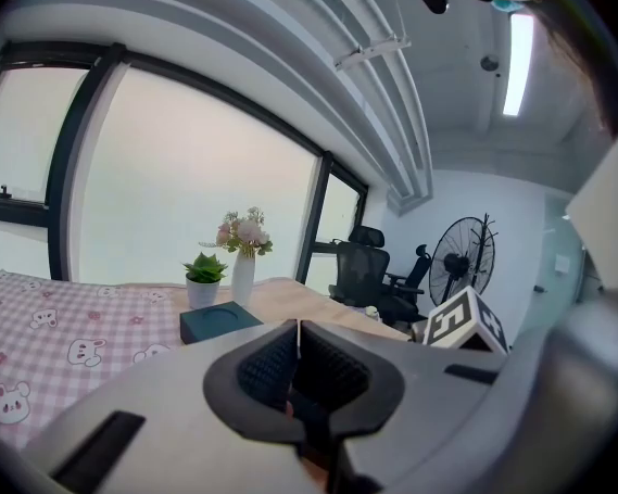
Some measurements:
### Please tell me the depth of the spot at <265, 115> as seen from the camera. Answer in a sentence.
The z-distance from the camera to the spot at <265, 115> is 89.9 centimetres.

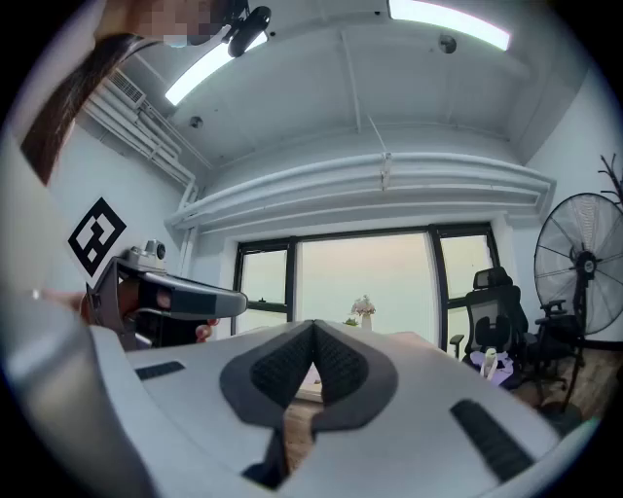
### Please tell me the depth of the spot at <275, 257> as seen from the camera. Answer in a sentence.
The z-distance from the camera to the spot at <275, 257> is 197.6 centimetres.

